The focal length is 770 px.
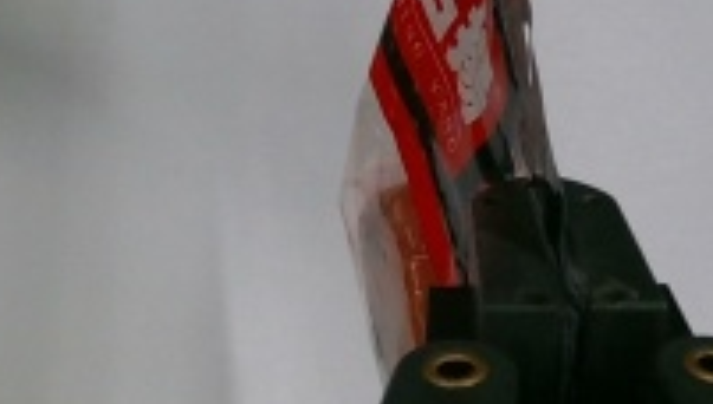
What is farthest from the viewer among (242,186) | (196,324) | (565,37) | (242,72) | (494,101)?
(565,37)

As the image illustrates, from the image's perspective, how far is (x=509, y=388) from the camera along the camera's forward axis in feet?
0.216

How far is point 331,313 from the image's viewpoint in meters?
0.338

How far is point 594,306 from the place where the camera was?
0.248 feet

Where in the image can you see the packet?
[448,83]

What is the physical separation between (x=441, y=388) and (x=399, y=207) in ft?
0.290

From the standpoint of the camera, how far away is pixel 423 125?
0.434 feet

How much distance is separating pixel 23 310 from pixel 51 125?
0.091 meters

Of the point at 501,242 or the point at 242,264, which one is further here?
the point at 242,264

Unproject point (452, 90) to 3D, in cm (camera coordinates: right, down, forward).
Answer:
(1.5, -1.7, 11.6)

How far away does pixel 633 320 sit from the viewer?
7.6 cm

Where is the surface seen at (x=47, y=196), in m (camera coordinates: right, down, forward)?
(-0.131, -0.003, 0.357)

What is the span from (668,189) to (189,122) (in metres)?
0.244

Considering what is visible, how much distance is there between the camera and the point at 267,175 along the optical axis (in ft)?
1.217

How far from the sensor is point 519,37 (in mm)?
93

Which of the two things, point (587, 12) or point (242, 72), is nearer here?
point (242, 72)

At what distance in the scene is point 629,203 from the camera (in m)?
0.379

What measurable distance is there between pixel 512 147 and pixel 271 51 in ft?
1.068
